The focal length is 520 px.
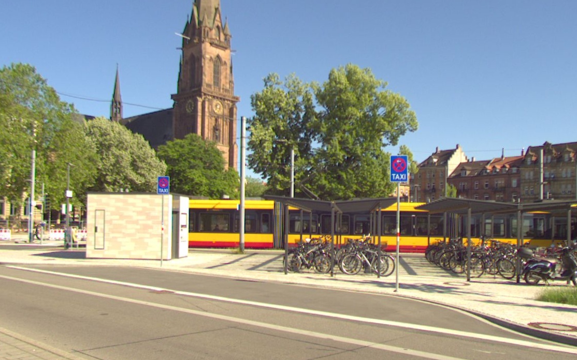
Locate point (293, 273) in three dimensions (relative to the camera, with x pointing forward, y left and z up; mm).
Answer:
(17060, -192, -3023)

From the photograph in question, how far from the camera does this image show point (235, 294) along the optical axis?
11899mm

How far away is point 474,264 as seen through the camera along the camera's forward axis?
16.8 metres

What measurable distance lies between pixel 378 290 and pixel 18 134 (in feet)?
199

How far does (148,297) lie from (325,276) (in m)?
7.06

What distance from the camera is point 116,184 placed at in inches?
3015

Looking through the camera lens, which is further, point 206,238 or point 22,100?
point 22,100

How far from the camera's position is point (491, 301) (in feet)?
36.7

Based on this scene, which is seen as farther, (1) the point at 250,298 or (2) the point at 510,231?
(2) the point at 510,231

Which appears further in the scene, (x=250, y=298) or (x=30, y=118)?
(x=30, y=118)

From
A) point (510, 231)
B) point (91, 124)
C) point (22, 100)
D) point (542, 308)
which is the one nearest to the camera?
point (542, 308)

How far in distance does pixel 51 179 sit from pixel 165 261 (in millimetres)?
48402

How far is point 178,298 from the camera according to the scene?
1131 centimetres

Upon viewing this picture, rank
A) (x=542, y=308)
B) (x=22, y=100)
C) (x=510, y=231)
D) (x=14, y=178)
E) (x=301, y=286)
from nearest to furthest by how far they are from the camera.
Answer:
(x=542, y=308)
(x=301, y=286)
(x=510, y=231)
(x=14, y=178)
(x=22, y=100)

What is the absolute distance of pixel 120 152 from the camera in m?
71.1

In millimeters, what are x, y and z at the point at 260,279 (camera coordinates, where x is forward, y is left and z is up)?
(14853, 818, -2818)

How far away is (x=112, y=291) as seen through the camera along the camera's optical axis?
12.4 m

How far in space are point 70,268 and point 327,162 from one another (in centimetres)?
4210

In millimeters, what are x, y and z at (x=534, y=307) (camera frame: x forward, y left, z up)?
(10239, -4973, -2510)

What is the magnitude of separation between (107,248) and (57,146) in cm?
4682

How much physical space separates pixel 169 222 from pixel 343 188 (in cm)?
3904

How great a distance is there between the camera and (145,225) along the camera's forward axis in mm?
22198

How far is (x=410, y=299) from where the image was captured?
36.1 ft
